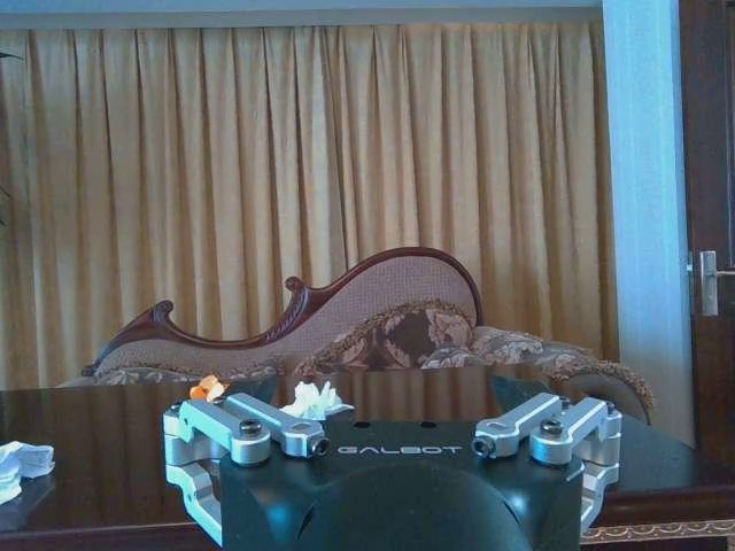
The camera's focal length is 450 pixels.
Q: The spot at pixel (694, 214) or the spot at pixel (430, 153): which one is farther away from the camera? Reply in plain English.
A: The spot at pixel (430, 153) sits farther back.
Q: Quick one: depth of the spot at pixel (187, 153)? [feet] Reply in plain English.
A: I'd estimate 8.0 ft.
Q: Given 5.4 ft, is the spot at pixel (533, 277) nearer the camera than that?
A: No.
